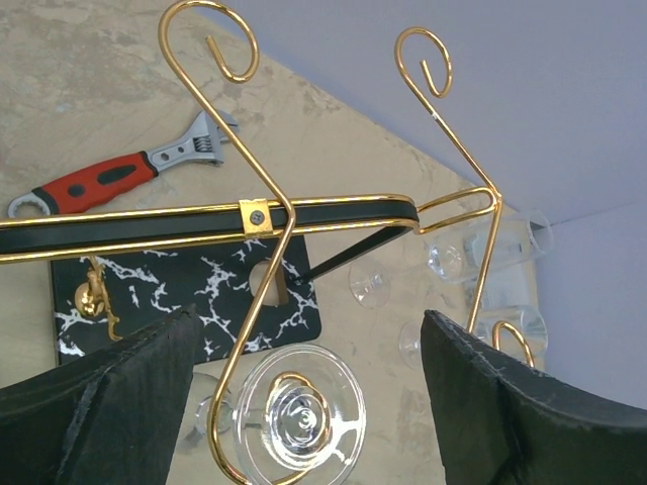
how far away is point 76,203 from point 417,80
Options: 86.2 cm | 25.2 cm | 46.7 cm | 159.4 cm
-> 46.7 cm
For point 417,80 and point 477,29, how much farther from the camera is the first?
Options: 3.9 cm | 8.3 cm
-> 8.3 cm
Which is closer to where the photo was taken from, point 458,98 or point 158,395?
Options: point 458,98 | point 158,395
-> point 158,395
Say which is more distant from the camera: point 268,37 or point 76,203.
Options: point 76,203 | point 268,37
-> point 268,37
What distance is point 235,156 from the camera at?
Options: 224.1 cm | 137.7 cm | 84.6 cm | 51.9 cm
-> 51.9 cm
